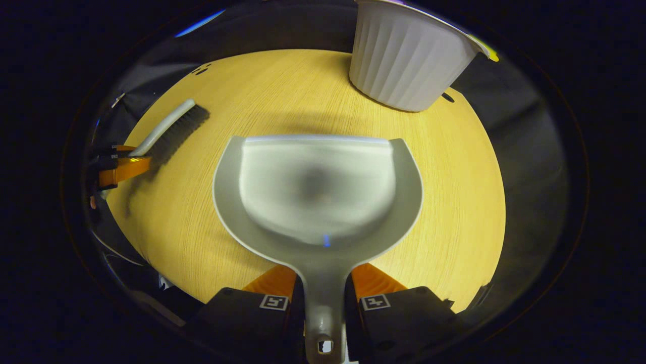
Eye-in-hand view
Guess how far pixel 429,243 is from the lens.
A: 26.8 cm B: 16.1 cm
B
I'd like the distance from the camera to pixel 393,181.
A: 10.1 cm B: 3.9 cm C: 16.3 cm D: 6.3 cm
C
Which lies at a shorter distance from the camera: pixel 380,227 or pixel 236,108?
A: pixel 380,227 B: pixel 236,108
A
Would you say pixel 306,177 or pixel 361,288 is farther from the camera?
A: pixel 361,288 B: pixel 306,177
B
Distance of pixel 359,213 from the lens?
A: 15.7 cm B: 8.4 cm
A
